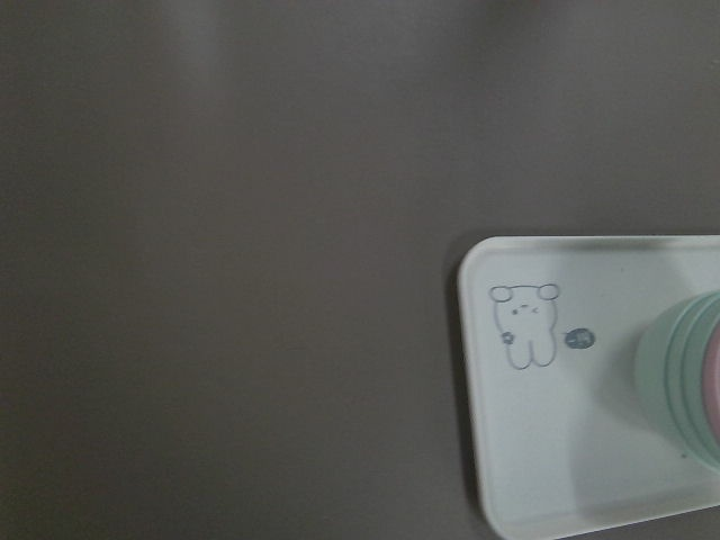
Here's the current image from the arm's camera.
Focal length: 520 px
Estimate depth: the point at 117,122. Answer in millimeters. Digits only. -> 309
Say which is more distant from the camera: the point at 496,177 or the point at 74,483. -> point at 496,177
Find the distance between the point at 64,191 and the camera. Answer in millimeters. Digits only. -> 297
What's the camera depth reading for the point at 230,300? Answer in millimeters. Digits only. -> 317
